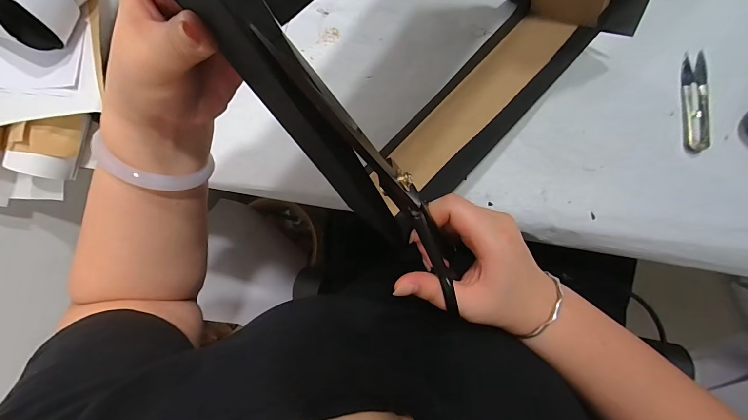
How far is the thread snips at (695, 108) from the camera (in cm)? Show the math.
Endpoints: (697, 53), (699, 153)
Actual size ~ 10.2 cm
Size in the image = sqrt((699 - 697)**2 + (153 - 53)**2) = 100 px
Focal length ~ 330 px
Depth = focal length * actual size / size in the image = 330 * 10.2 / 100 = 33.7 cm
